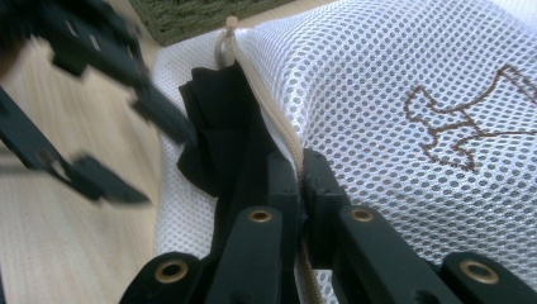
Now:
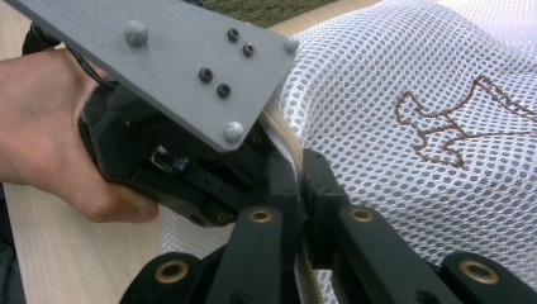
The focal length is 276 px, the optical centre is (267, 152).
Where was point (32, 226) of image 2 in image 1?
[13, 216]
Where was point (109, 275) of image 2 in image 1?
[97, 273]
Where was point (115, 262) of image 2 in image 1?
[104, 259]
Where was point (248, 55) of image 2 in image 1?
moved
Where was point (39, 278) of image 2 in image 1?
[21, 274]
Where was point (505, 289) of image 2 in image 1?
on the gripper
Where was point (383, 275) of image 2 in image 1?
on the gripper
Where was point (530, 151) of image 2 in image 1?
out of view
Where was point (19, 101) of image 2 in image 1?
out of view
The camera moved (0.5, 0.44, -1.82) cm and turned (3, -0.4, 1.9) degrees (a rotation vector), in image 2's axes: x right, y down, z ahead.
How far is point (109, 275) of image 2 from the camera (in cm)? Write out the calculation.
Same point in image 1: (97, 273)
Lens distortion: small
Corrected for the turn = (97, 273) rotated by (-3, 0.4, -1.9) degrees = (100, 296)
Parallax in y = 296 - 275 = 21 px
Pixels from centre = 296 - 152 = 144 px
Depth = (focal length × move down - pixels from centre × move ahead) / parallax = (276 × 0.44 - 144 × (-1.82)) / 21 = (121.44 - (-262.08)) / 21 = 383.52 / 21 = 18.3 cm
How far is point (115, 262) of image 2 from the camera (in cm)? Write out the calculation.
Same point in image 1: (104, 259)
Lens distortion: small
Corrected for the turn = (104, 259) rotated by (-3, 0.4, -1.9) degrees = (107, 281)
Parallax in y = 281 - 262 = 19 px
Pixels from centre = 281 - 152 = 129 px
Depth = (focal length × move down - pixels from centre × move ahead) / parallax = (276 × 0.44 - 129 × (-1.82)) / 19 = (121.44 - (-234.78)) / 19 = 356.22 / 19 = 18.7 cm
